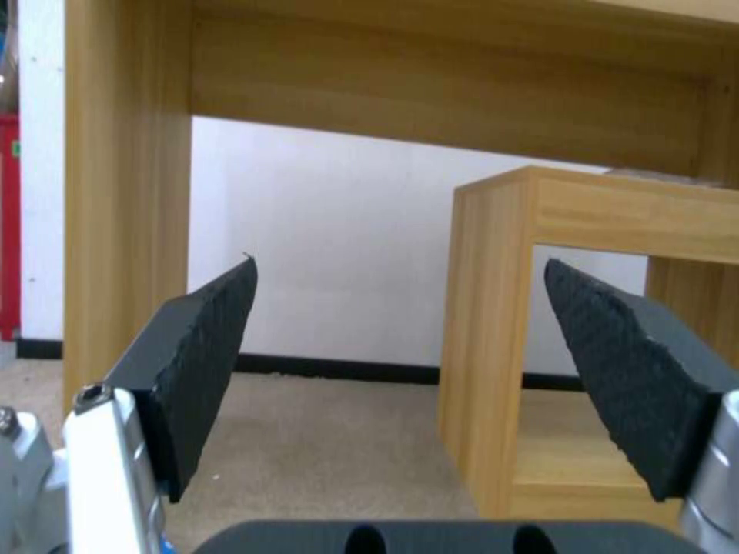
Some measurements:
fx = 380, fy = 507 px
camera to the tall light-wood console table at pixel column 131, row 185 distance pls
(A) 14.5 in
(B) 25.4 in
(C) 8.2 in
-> (B) 25.4 in
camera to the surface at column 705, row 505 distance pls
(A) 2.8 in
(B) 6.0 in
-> (A) 2.8 in
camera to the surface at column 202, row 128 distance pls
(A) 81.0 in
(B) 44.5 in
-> (B) 44.5 in
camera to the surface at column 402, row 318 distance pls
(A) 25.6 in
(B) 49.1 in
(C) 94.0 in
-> (B) 49.1 in
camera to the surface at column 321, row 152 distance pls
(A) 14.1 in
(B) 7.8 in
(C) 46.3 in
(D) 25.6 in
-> (C) 46.3 in
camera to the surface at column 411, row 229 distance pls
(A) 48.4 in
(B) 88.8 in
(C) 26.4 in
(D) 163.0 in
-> (A) 48.4 in
